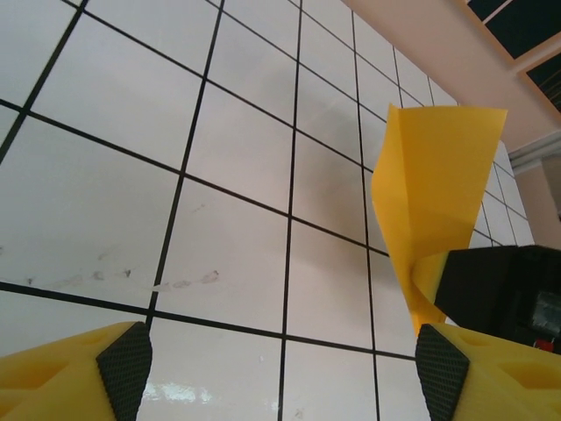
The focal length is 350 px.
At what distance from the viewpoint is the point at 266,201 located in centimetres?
29.3

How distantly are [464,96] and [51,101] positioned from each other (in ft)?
2.348

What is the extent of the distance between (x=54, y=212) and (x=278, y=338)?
0.546ft

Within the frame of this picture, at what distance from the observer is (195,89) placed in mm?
289

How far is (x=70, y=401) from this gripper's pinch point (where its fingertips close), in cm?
5.0

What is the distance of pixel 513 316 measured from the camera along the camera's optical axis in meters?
0.184

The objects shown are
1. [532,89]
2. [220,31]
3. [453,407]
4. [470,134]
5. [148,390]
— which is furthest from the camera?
[532,89]

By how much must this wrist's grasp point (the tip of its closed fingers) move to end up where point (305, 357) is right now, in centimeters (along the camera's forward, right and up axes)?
(16.7, 1.9, -7.5)

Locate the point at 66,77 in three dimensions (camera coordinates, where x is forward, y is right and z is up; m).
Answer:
(0.226, -0.140, 0.089)

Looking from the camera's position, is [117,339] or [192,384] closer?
[117,339]

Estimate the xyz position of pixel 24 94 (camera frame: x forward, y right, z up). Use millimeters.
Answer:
(207, -154, 71)

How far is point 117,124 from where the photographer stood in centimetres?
23.6

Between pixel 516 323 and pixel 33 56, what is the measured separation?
325 millimetres

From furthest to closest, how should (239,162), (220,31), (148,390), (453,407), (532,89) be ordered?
(532,89)
(220,31)
(239,162)
(148,390)
(453,407)

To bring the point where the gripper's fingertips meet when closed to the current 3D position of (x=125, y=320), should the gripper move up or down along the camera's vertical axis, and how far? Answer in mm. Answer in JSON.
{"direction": "down", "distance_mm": 28}

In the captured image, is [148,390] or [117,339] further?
[148,390]

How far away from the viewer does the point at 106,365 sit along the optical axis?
2.87 inches

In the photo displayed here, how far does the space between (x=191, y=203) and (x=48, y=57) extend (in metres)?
0.131

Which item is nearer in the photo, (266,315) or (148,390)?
(148,390)

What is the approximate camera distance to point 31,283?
0.177m

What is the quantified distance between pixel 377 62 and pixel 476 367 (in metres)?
0.534

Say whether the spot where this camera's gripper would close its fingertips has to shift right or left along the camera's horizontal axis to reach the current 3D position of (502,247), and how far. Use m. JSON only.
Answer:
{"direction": "right", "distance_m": 0.125}

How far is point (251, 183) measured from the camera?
0.949 feet

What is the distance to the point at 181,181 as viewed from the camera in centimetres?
25.1

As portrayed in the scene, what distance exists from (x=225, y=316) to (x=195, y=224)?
0.066 metres

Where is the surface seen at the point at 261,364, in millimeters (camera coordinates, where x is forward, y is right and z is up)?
(237, -12, -104)

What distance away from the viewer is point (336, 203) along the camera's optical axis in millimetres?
346
